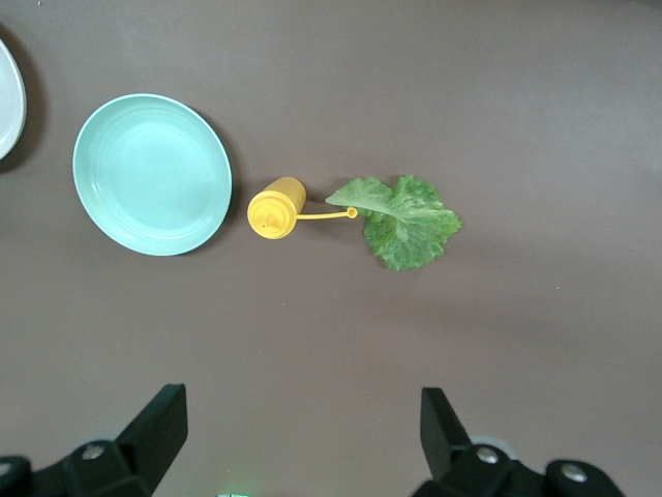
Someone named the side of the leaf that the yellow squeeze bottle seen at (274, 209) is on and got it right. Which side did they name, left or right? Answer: left
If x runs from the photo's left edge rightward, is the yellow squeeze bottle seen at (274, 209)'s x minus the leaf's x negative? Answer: yes
